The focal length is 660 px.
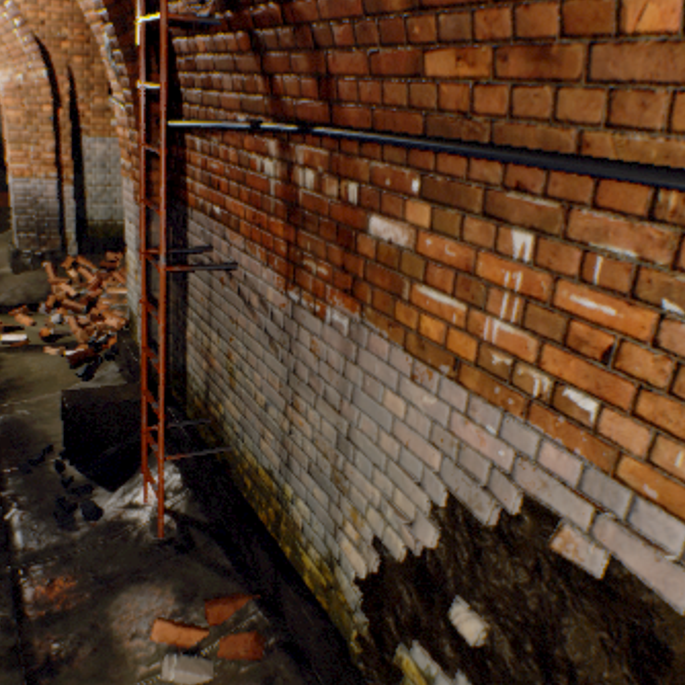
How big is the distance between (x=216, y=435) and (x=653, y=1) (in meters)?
3.68

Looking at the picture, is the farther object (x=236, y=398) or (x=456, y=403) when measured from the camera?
(x=236, y=398)

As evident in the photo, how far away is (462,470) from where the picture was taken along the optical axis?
2309 millimetres

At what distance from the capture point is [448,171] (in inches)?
86.4

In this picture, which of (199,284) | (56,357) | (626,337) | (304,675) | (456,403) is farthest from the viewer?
(56,357)

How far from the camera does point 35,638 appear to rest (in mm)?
3513

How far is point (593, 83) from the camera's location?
168 centimetres

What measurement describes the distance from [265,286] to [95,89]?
25.9ft

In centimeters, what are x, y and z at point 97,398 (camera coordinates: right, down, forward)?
(-206, 48, 522)

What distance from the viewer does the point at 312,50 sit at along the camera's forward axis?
2.73 metres

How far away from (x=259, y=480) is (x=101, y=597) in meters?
1.26

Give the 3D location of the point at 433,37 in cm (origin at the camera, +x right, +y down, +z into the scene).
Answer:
(25, -90, 210)

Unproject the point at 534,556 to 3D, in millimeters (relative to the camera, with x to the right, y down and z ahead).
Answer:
(572, 664, 2060)

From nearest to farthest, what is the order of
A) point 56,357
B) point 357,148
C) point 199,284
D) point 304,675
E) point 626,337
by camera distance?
point 626,337 → point 357,148 → point 304,675 → point 199,284 → point 56,357

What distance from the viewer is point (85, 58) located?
955cm

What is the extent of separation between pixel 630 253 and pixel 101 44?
5.50 meters

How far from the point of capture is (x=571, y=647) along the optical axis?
1.97m

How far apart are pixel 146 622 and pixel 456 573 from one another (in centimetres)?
221

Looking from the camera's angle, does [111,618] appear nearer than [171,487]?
Yes

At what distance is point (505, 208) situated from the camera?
6.60 feet

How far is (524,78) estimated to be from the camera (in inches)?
73.0

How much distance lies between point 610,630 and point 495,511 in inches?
18.2
